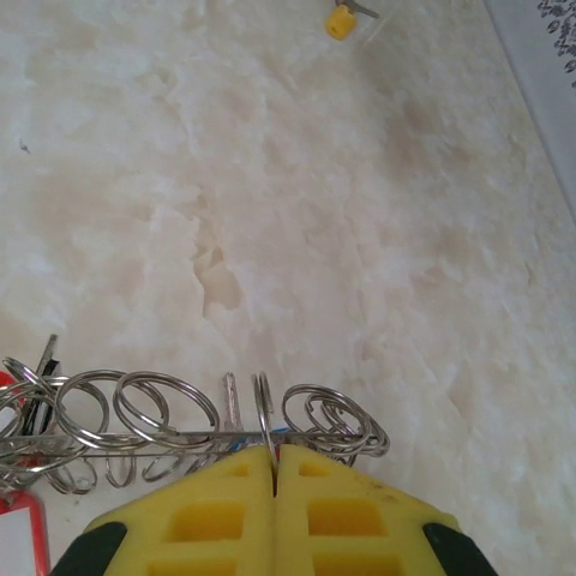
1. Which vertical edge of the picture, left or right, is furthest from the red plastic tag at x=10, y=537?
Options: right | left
right
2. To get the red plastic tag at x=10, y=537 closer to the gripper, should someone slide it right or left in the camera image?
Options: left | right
right
